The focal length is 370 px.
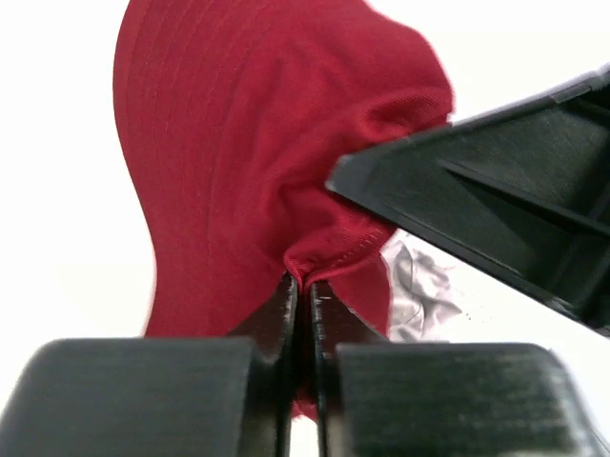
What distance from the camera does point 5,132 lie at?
1.345 feet

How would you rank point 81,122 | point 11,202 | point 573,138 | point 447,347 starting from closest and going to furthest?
point 447,347, point 573,138, point 11,202, point 81,122

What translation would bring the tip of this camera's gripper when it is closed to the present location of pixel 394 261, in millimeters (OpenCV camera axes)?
(113, 21, 334)

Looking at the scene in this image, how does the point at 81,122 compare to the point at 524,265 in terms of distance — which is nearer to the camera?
the point at 524,265

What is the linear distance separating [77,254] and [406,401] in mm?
435

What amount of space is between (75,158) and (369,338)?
0.465 meters

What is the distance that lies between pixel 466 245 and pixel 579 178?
0.127ft

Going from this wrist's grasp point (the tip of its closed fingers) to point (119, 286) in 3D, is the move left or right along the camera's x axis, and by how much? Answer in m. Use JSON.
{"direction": "left", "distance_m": 0.198}

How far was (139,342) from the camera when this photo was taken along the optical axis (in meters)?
0.034

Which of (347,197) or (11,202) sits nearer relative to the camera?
(347,197)

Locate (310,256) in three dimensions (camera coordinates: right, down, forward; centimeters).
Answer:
(0.1, 0.9, 13.8)

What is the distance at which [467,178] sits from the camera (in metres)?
0.120

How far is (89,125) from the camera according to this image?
0.458 meters

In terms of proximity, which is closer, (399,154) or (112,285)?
(399,154)

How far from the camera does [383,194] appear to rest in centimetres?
12.8

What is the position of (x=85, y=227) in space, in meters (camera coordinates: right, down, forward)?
(-0.243, -0.005, 0.403)

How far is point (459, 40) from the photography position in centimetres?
48.8

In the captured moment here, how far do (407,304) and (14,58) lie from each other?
58.2 centimetres

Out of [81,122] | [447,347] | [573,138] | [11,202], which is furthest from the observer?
[81,122]

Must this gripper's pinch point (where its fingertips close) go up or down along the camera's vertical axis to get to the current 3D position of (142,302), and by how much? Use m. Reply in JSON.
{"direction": "down", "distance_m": 0.058}

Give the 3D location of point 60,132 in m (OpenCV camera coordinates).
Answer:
(-0.294, -0.117, 0.438)

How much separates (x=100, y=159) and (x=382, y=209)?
1.406ft

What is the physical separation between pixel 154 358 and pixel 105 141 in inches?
19.76

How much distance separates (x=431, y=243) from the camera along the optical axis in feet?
0.407

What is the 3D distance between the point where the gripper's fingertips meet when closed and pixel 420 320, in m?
0.375

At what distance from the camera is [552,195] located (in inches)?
4.51

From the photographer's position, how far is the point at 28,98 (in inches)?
17.36
